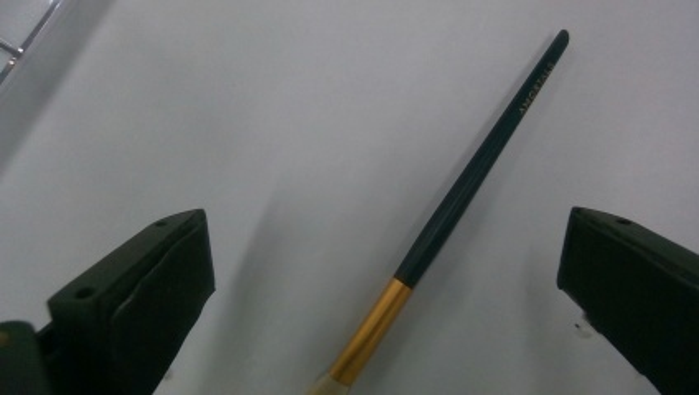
The distance between the lens and the spot at (75, 35) is 13.3 cm.
Straight-line distance, the spot at (345, 160) to the spot at (472, 333): 7.3 cm.
The estimated depth of the spot at (319, 162) from the camera is 12.7 cm.
The estimated depth of the spot at (421, 139) from the camera is 12.9 cm.
From the spot at (421, 139) to the spot at (75, 35) it is 13.4 cm.
